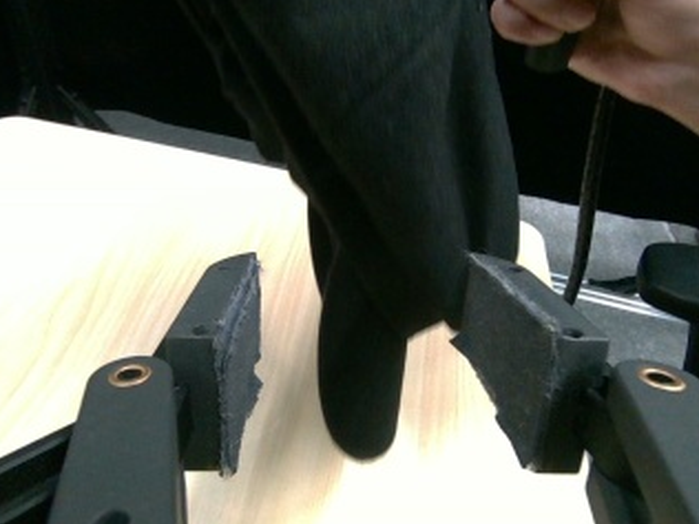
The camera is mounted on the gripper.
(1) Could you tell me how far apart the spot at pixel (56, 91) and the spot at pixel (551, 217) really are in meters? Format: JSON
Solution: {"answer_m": 1.64}
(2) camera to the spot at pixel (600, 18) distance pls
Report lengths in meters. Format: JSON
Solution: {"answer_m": 0.25}
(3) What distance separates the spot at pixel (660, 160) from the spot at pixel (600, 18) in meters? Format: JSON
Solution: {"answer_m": 1.25}
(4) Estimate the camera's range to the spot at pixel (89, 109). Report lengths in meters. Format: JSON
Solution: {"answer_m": 1.32}
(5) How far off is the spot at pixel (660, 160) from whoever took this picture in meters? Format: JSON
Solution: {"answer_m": 1.29}
